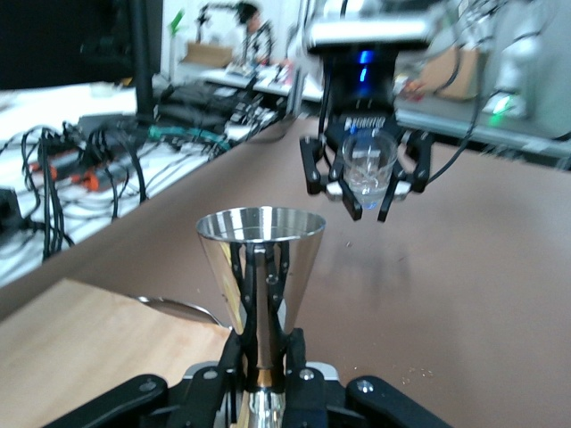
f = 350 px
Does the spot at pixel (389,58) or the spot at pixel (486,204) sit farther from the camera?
the spot at pixel (486,204)

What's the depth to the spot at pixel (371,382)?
11.0 cm

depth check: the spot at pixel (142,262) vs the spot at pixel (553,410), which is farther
the spot at pixel (142,262)

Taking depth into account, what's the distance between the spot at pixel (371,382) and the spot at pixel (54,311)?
30.6 cm

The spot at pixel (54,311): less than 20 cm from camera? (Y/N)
N

